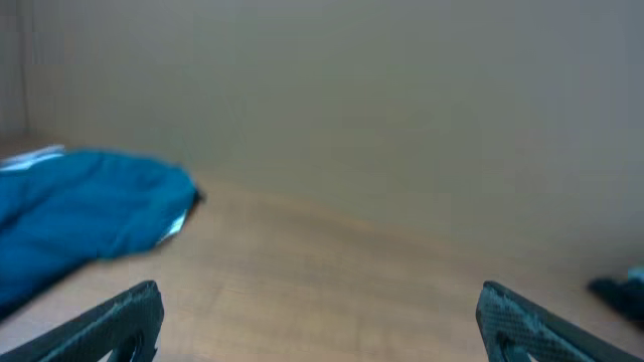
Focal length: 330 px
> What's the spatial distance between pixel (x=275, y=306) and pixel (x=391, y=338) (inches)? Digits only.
5.5
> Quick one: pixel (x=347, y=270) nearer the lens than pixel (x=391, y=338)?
no
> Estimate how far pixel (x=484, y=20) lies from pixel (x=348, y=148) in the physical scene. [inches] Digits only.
11.7
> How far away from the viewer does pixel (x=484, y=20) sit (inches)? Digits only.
19.9
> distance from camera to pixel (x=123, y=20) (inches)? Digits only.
21.0
